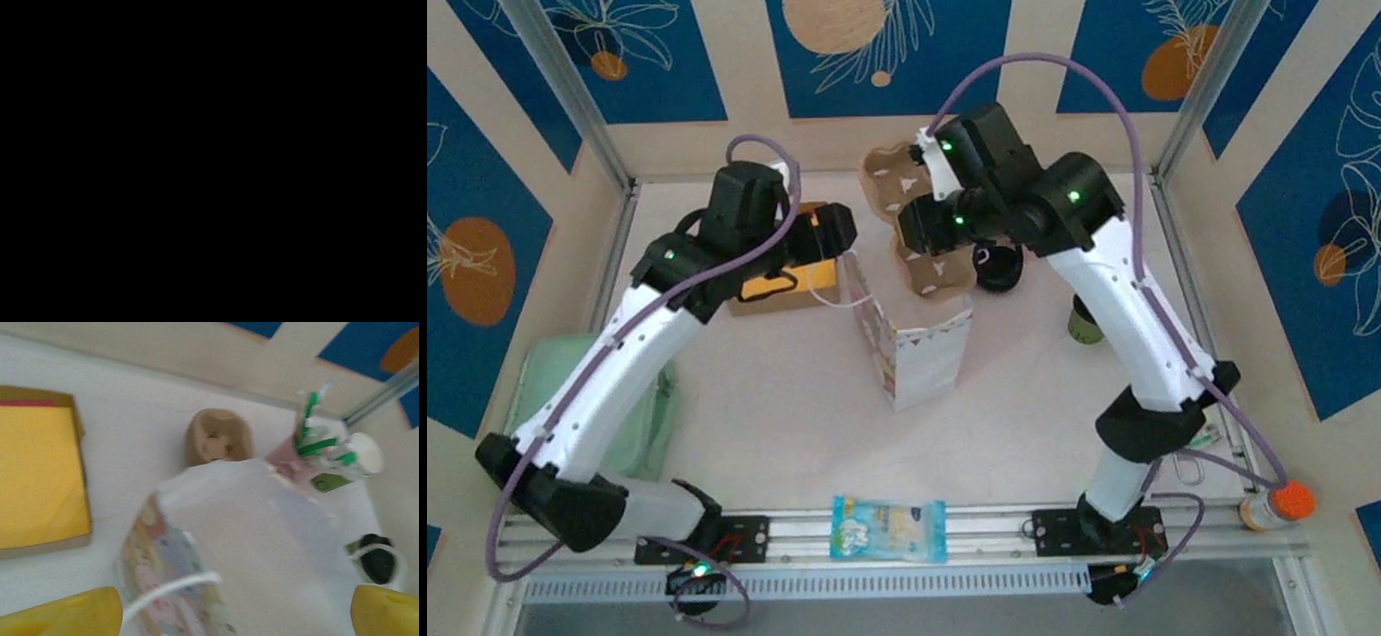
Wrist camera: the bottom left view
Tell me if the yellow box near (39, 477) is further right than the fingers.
No.

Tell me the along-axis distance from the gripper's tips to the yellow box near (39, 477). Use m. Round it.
0.27 meters.

